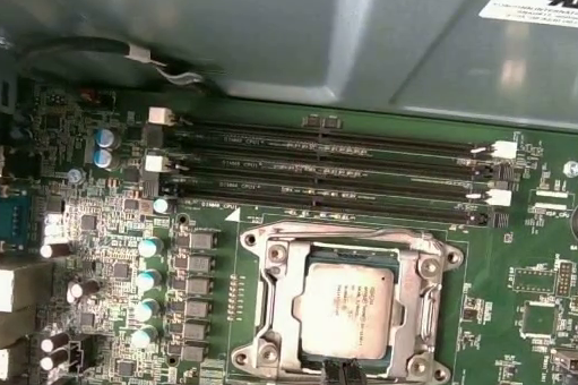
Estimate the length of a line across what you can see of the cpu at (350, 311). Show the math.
Real span ≈ 4.2 cm
Edge pixels: (299, 306), (390, 316)
Span in the image = sqrt((390 - 299)^2 + (316 - 306)^2) = 92 px
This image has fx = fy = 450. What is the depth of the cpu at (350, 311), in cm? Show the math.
Depth = focal length * real span / span in the image = 450 * 4.2 / 92 = 20.5 cm
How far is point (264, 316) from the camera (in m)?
0.209
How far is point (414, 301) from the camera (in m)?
0.205
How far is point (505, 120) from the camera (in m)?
0.202
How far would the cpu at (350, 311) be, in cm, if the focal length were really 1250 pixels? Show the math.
Depth = focal length * real span / span in the image = 1250 * 4.2 / 92 = 57.1 cm
